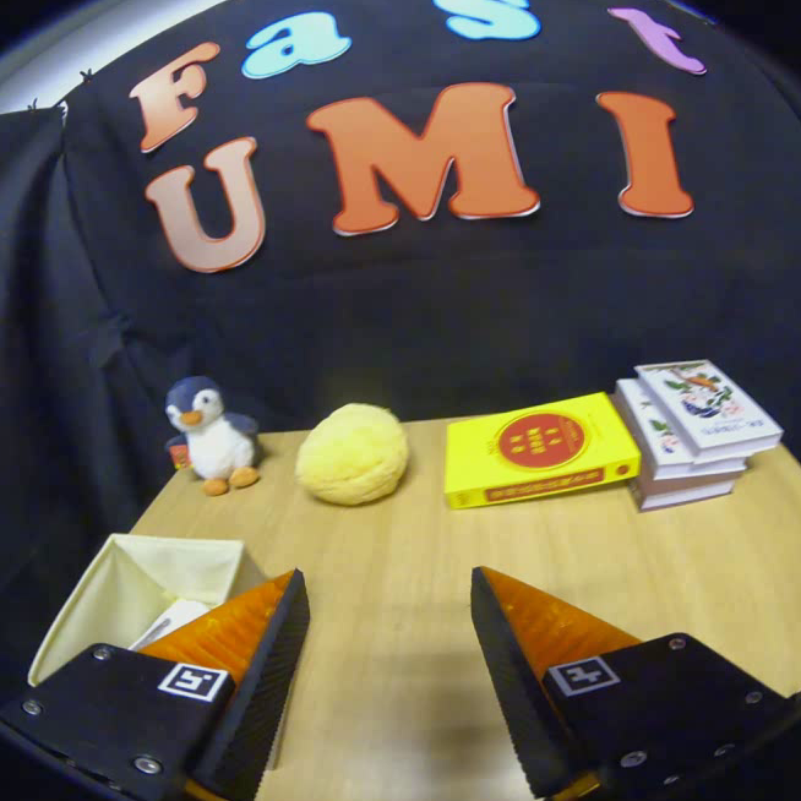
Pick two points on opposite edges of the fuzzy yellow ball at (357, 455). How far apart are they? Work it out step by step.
Real size ~ 15.8 cm
Opposite edges: (299, 446), (406, 463)
Size in the image = sqrt((406 - 299)**2 + (463 - 446)**2) = 108 px
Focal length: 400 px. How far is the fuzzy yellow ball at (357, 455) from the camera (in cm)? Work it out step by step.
Distance = focal length * real size / size in the image = 400 * 15.8 / 108 = 58.5 cm
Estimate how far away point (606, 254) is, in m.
0.579
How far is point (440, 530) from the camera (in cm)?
49.5
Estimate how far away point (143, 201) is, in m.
0.713
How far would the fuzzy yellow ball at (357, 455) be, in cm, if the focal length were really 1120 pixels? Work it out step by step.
Distance = focal length * real size / size in the image = 1120 * 15.8 / 108 = 163.9 cm
